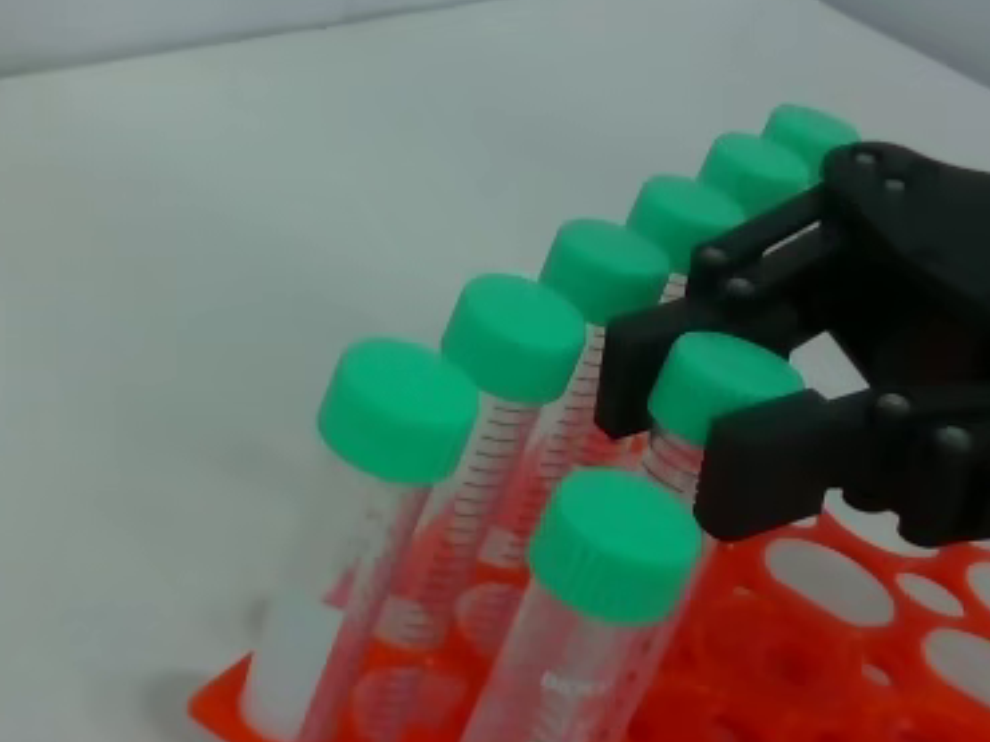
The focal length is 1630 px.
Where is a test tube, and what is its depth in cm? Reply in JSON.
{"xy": [397, 408], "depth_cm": 21.1}
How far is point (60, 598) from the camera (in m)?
0.336
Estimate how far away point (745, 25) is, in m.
0.814
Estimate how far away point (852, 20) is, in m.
0.879
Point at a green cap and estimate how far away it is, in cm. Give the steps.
Position in the image: (619, 545)
Endpoints: (543, 513), (686, 580)
Size in pixels = sqrt((686 - 543)**2 + (580 - 513)**2) = 158 px
True size ~ 2.0 cm
Distance from the camera = focal length * true size / size in pixels = 1630 * 2.0 / 158 = 20.6 cm
